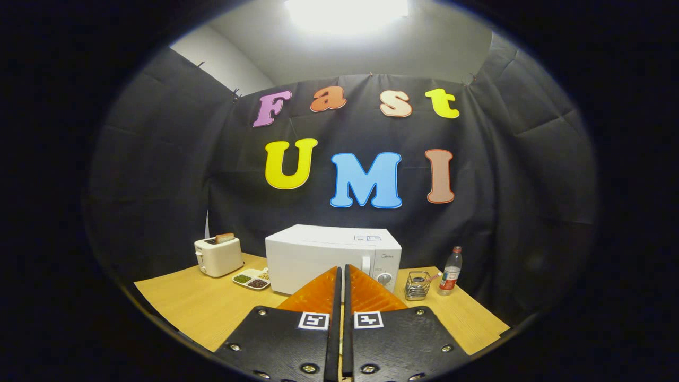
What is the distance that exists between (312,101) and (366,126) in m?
0.413

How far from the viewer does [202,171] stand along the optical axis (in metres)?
0.861

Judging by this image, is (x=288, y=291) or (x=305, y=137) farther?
(x=305, y=137)

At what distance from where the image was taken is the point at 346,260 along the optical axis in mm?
434

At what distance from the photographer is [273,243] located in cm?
45.5

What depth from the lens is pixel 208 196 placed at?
0.921 m

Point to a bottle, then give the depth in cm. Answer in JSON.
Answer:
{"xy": [451, 270], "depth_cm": 43.9}

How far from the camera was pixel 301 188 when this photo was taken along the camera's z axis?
0.851 m

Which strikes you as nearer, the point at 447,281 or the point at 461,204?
the point at 447,281

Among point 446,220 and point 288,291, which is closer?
point 288,291

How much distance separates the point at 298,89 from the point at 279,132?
0.418m

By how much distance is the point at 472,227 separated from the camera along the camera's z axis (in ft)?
2.119

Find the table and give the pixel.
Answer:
(175, 307)

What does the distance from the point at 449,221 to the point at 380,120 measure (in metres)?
0.678

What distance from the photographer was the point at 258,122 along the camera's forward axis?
945mm

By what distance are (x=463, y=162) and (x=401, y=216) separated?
461 mm

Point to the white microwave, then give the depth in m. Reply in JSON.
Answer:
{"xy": [319, 252], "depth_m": 0.441}

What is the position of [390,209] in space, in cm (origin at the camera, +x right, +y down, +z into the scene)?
(20.7, 6.2, 76.7)

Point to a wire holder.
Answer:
[418, 285]

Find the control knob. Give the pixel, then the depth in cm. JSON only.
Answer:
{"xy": [384, 279], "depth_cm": 42.3}

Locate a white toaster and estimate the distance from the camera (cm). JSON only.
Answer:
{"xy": [218, 255], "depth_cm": 52.8}

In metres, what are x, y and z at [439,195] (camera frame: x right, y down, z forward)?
(0.443, -0.013, 0.727)

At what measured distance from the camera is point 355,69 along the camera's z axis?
1712 millimetres
